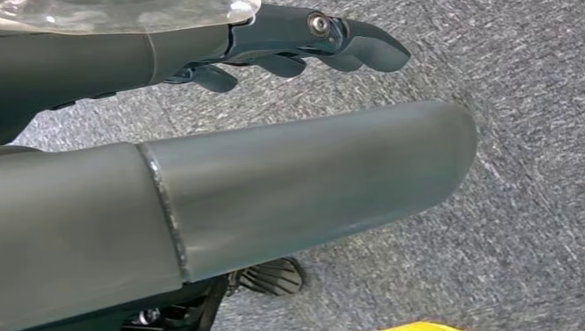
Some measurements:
Operator: What depth does the camera see the spot at (568, 220) at? Answer in m. A rough figure will do. Just the number.
Robot: 0.77
Operator: What depth does the camera see the spot at (313, 265) at? Answer in m. A rough figure will do. Just the number.
Robot: 0.95
Operator: What depth does the camera see the spot at (439, 62) at? Answer in m. A rough figure will do. Just the number.
Robot: 0.77
